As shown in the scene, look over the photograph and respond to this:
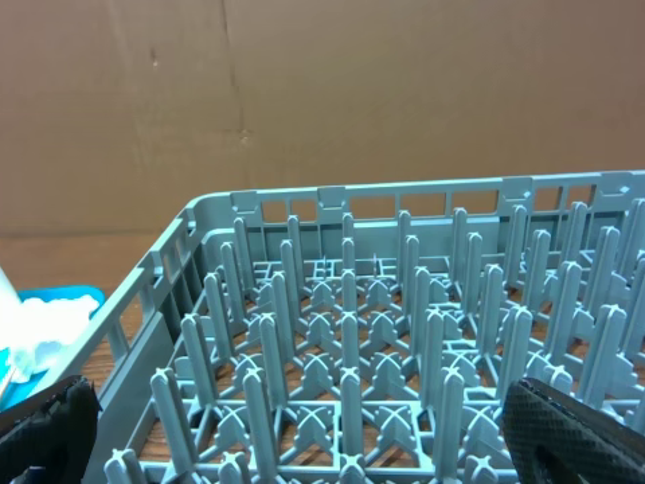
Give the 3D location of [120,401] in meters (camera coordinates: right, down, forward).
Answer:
(-0.131, 0.103, 0.275)

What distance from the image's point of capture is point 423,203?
0.605 m

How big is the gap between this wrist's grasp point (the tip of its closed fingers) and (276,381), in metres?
0.214

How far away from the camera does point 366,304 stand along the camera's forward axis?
419 mm

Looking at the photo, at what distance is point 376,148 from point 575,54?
252 mm

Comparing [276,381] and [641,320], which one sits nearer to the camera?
[276,381]

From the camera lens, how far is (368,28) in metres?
0.518

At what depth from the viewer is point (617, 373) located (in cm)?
31.2

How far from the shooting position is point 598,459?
6.9cm

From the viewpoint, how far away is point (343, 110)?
0.562 meters

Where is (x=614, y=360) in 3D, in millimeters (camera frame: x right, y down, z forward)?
(184, 75, 283)

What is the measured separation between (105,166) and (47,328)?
302 millimetres

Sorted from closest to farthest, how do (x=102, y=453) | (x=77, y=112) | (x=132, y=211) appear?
(x=102, y=453) → (x=77, y=112) → (x=132, y=211)

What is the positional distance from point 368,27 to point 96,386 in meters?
0.478

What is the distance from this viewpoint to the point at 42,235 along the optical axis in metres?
0.668

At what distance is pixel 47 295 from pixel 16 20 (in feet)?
1.167

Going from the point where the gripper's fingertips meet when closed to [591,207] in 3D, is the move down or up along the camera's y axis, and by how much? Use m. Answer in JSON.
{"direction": "up", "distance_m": 0.069}

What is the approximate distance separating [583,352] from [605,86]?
0.350 m

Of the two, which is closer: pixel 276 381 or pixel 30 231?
pixel 276 381

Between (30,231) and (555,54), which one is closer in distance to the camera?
(555,54)

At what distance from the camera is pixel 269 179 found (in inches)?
23.92

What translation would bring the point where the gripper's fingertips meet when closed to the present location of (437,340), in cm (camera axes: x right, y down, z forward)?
(7.6, 2.7, 18.0)

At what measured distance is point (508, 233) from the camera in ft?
1.473

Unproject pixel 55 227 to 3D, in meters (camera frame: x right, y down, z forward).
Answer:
(-0.419, -0.022, 0.660)

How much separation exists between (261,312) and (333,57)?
1.062ft

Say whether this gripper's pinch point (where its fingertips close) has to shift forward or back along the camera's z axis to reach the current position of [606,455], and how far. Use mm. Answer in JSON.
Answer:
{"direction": "back", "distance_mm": 28}

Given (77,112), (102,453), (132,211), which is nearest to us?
(102,453)
